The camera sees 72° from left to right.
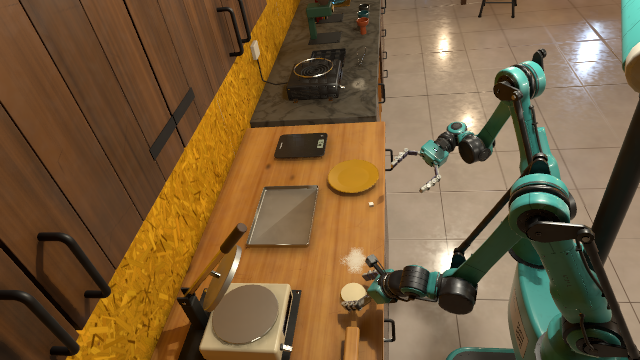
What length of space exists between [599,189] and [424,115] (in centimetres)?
136.1

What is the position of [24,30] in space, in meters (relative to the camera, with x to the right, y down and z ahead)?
(-0.354, -0.179, 0.531)

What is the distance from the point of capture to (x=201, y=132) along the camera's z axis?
164.0 centimetres

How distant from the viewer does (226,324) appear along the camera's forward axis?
122.0cm

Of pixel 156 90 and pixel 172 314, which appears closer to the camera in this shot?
pixel 156 90

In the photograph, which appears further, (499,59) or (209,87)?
(499,59)

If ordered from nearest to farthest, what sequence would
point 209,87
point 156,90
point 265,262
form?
point 156,90 < point 209,87 < point 265,262

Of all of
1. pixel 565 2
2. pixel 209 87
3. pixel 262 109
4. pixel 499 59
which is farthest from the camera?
pixel 565 2

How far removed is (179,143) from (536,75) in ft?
2.88

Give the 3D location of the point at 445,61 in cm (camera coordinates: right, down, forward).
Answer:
(120.0, -113.3, 423.8)

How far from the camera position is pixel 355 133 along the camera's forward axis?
1.97m

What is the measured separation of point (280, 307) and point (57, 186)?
792mm

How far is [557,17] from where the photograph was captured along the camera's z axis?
4.63 m

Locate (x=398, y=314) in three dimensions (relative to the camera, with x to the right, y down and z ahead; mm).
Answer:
(401, 688, 2267)

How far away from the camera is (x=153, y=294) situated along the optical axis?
1294mm

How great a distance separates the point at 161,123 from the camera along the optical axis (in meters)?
0.83

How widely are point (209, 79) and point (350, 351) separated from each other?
76.7 cm

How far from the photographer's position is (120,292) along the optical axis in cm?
114.3

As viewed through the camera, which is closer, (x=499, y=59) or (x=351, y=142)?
(x=351, y=142)

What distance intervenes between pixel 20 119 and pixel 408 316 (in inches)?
80.84

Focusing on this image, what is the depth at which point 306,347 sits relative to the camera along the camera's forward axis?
48.15 inches

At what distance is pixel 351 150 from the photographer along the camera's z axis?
6.157 feet

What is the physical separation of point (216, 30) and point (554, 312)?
1.14m
